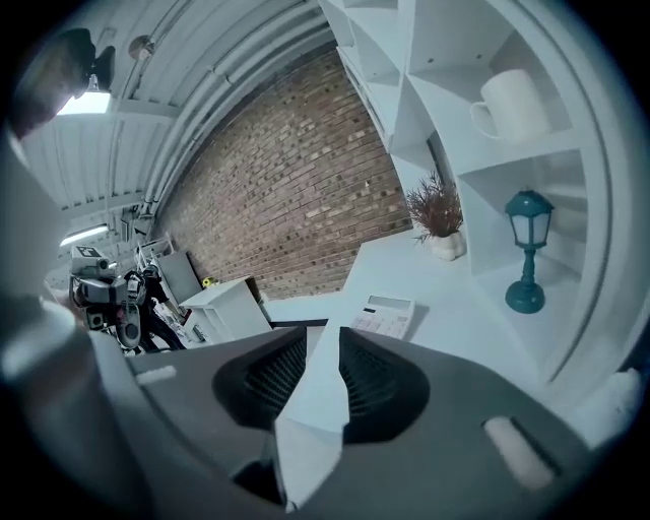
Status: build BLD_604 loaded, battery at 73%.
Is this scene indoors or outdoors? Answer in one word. Indoors
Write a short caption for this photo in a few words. Gripper facing white shelves and desk
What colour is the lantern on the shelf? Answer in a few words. Dark teal
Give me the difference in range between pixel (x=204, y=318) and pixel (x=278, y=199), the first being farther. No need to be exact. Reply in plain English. From the viewpoint, pixel (x=204, y=318) is farther than pixel (x=278, y=199) by approximately 37 cm.
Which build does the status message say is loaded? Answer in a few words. BLD_604
